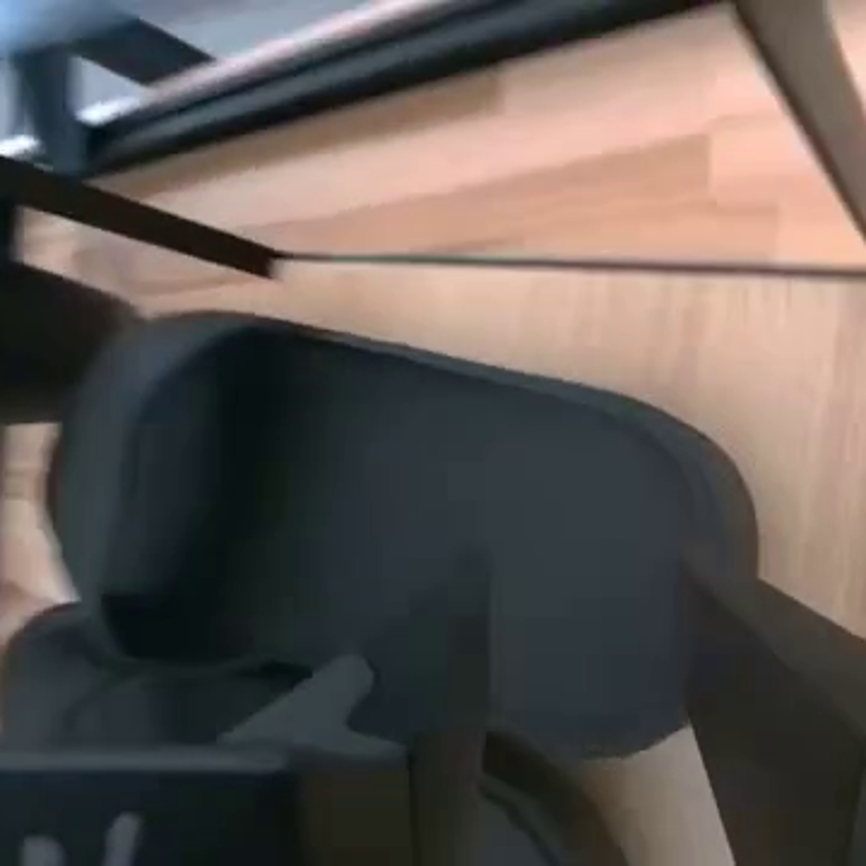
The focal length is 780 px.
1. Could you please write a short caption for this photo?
A blurry, tilted wrist-camera view of a dark, rounded object above a light wood-look surface.
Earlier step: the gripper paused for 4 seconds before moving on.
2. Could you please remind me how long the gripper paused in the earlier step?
The gripper paused for 4 seconds.
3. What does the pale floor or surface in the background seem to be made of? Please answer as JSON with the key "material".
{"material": "wood or wood-look laminate"}
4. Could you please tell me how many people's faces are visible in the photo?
There are zero faces visible in the photo.
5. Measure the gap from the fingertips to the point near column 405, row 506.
approx. 3.7 inches
